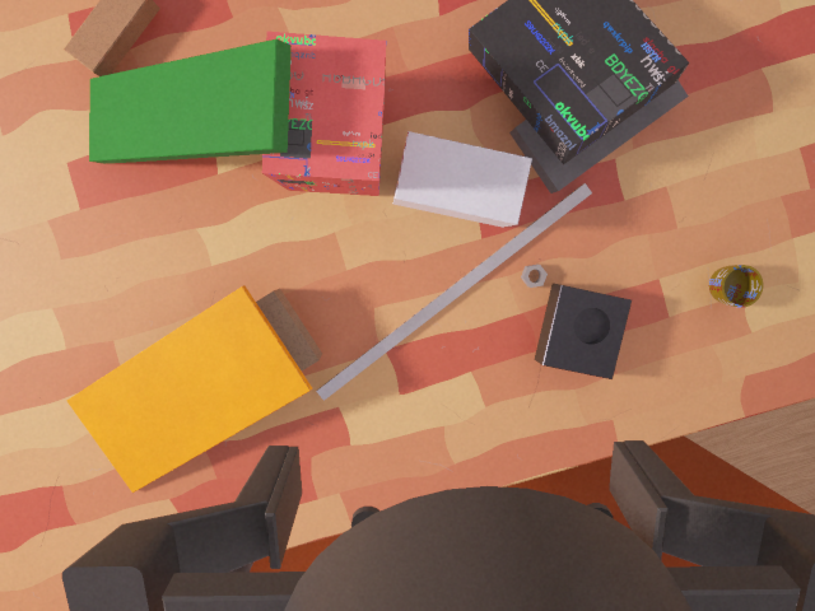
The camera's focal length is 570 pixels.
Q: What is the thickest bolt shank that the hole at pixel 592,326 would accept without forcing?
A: 2.7 centimetres
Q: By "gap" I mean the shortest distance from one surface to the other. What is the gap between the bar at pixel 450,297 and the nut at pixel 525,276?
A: 1.3 centimetres
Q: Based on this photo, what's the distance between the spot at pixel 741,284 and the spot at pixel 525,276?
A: 16.9 centimetres
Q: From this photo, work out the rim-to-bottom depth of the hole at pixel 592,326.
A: 0.9 centimetres
